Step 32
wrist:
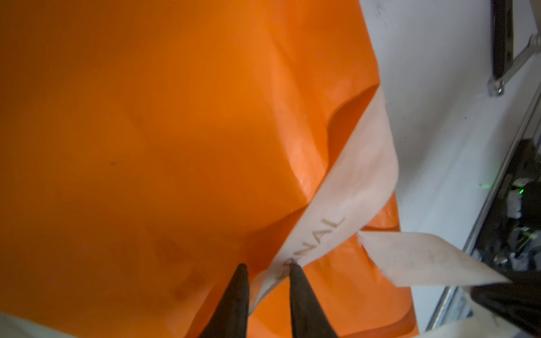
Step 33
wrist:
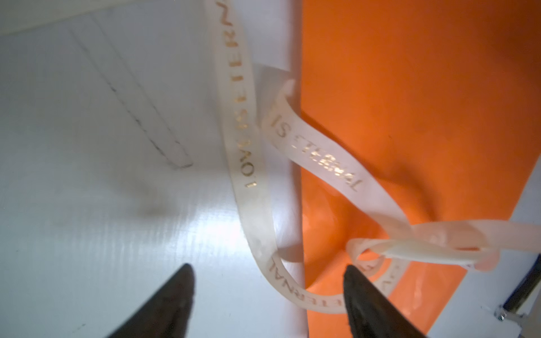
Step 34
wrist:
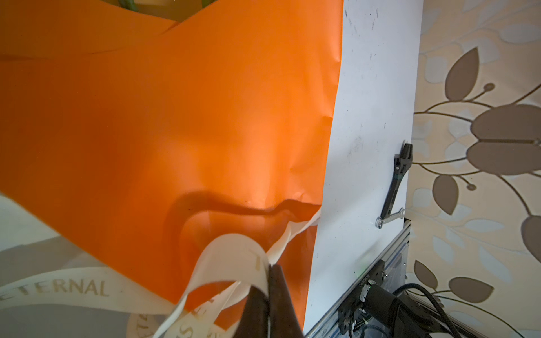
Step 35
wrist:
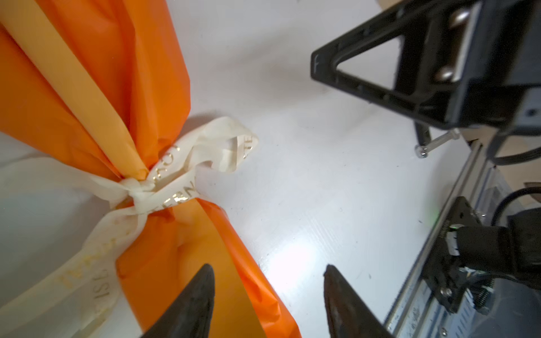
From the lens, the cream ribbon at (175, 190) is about 0.138 m away.
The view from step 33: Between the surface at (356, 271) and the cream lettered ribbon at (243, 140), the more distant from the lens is the cream lettered ribbon at (243, 140).
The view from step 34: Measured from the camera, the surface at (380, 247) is 0.488 m away.
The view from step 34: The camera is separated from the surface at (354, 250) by 0.403 m.
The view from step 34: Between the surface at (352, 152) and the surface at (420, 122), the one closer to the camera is the surface at (352, 152).
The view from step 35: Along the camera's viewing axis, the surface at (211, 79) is 0.233 m out.
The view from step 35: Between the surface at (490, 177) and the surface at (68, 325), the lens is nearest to the surface at (68, 325).
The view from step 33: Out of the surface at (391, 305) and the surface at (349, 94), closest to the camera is the surface at (391, 305).
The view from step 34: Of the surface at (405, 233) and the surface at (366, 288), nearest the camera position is the surface at (366, 288).
